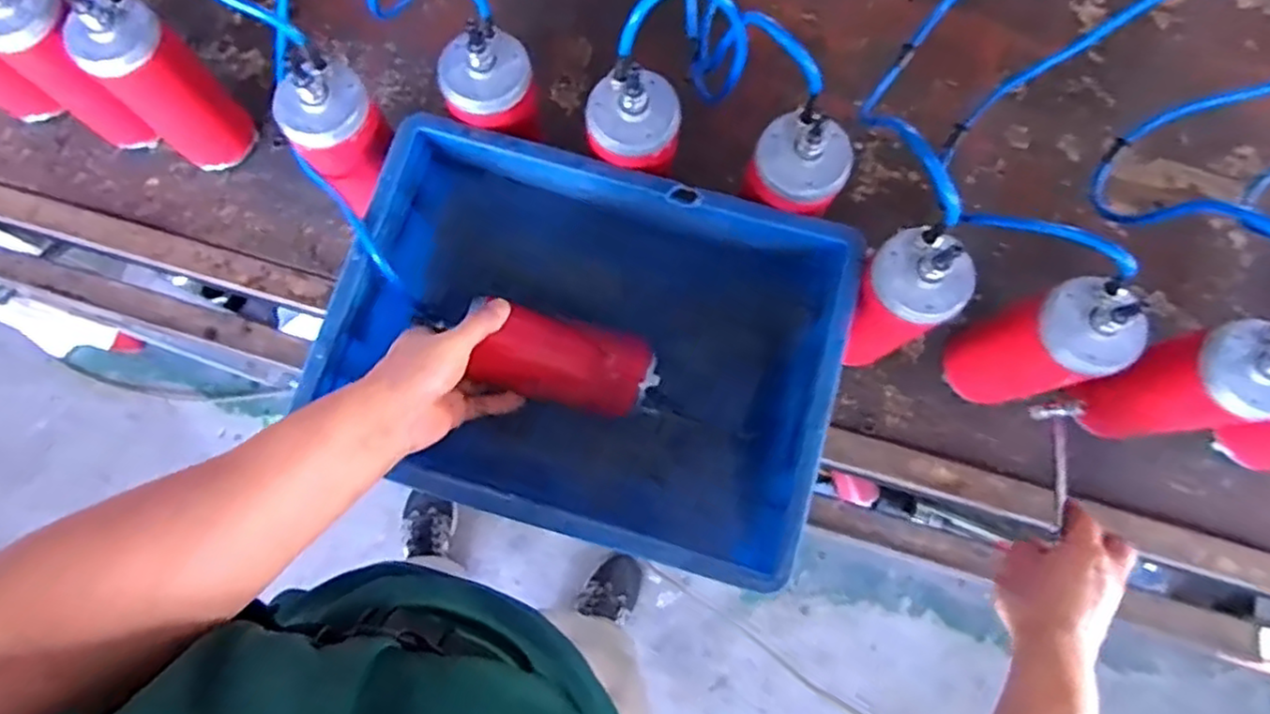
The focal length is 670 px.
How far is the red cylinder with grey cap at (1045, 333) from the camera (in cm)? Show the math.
Edge pixels: (943, 372), (1145, 311)
True size ≈ 17.5 cm
Size in pixels = √((1145 − 943)² + (372 − 311)²) = 211 px
Depth = focal length × true size / size in pixels = 670 × 17.5 / 211 = 55.6 cm
